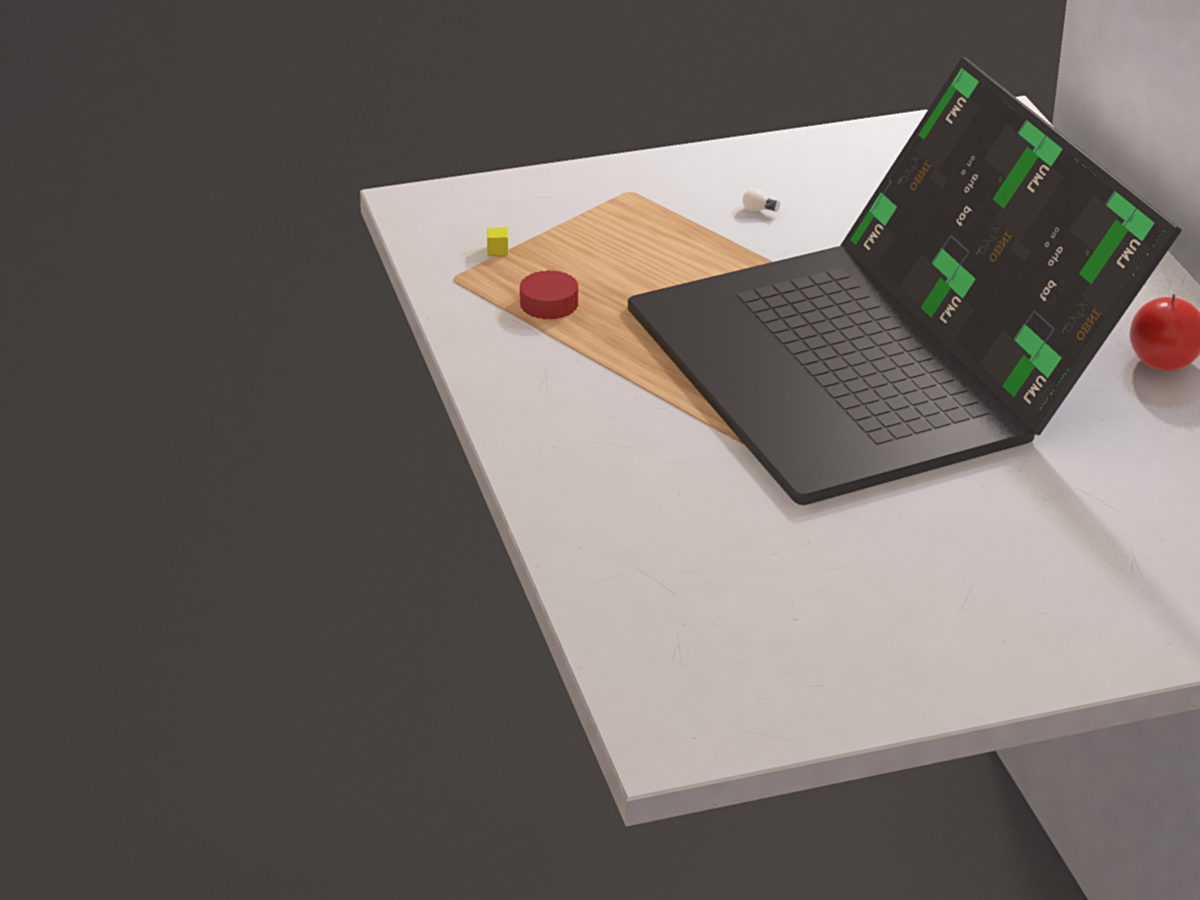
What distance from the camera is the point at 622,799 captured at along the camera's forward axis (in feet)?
6.000

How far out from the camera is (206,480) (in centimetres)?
368.4

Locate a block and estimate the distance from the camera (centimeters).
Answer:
(497,241), 241.7 centimeters

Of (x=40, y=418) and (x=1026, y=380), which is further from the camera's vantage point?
(x=40, y=418)

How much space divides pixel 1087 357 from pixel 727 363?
31.8 centimetres

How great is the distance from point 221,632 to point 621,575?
147.9cm

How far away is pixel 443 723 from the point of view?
10.676 ft

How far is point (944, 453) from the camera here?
7.025 ft

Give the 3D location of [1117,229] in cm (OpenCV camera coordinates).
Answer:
(43.9, -18.7, 215.4)

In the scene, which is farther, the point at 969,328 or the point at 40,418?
the point at 40,418

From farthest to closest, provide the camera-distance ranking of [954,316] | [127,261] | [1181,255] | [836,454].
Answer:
[127,261], [1181,255], [954,316], [836,454]

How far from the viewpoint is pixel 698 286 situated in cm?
235.9

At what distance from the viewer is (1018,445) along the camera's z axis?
2.168m

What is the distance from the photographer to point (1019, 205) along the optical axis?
2251mm

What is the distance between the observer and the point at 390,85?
184.79 inches

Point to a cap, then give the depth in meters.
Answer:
(549, 294), 2.332 meters

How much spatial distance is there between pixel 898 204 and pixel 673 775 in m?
0.744

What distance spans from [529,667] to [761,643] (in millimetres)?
1409

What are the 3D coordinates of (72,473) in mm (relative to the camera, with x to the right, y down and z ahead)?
(-768, 34, 3698)
